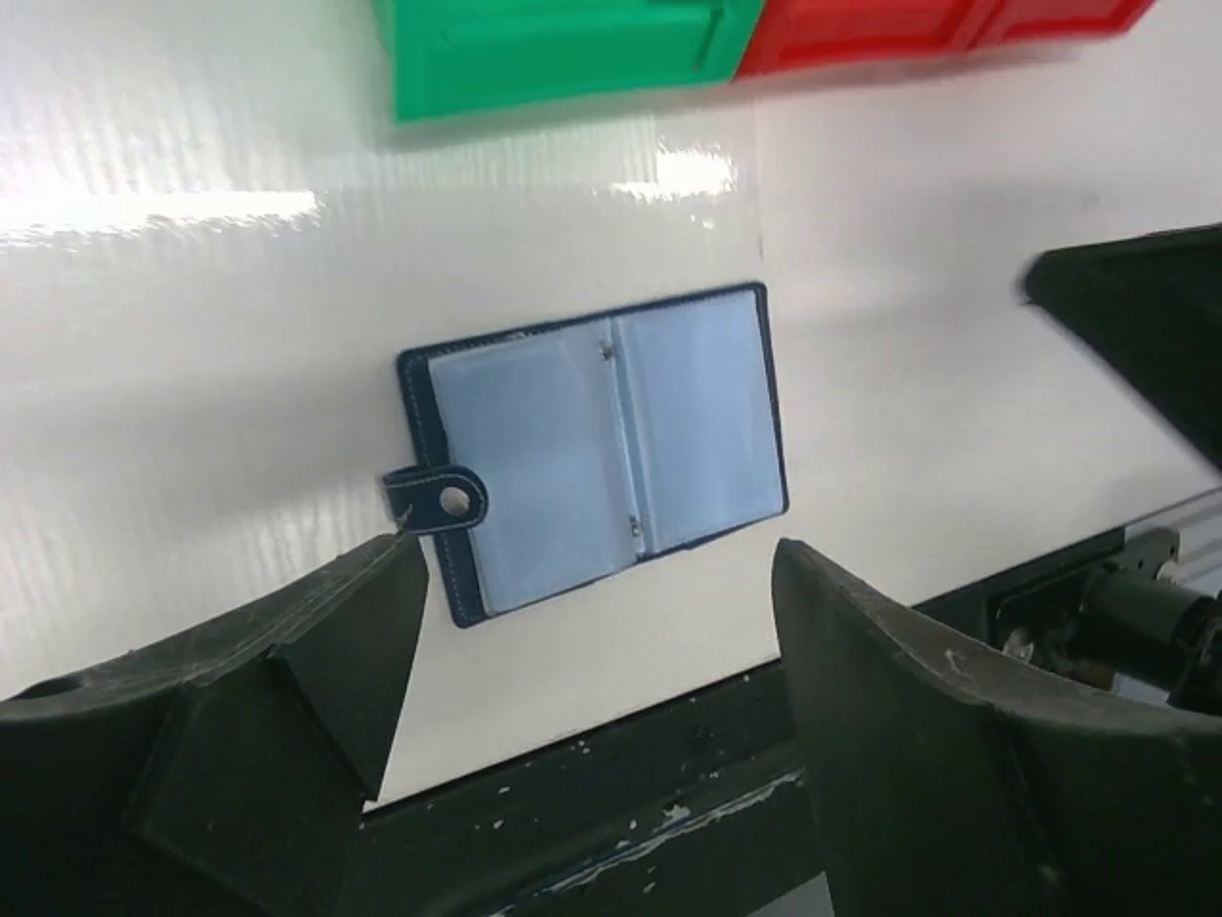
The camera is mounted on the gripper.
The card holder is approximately 0.099 m in width.
